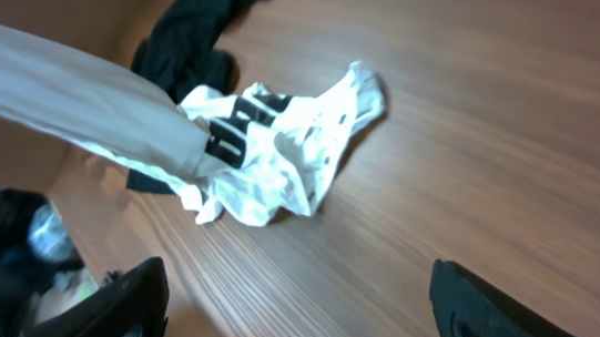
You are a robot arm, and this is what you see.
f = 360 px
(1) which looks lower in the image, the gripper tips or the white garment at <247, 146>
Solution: the gripper tips
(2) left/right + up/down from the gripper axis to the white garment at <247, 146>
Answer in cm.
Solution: 8.7 centimetres left, then 14.4 centimetres down
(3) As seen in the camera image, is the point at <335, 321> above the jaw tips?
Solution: no
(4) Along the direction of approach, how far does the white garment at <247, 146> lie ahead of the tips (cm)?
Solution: approx. 39.0 centimetres
